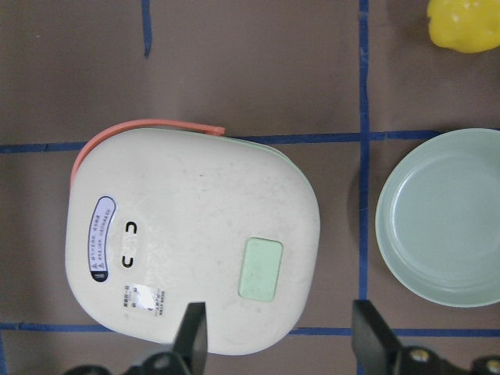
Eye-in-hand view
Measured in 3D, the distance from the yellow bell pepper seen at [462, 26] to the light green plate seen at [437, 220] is 20.5 cm.
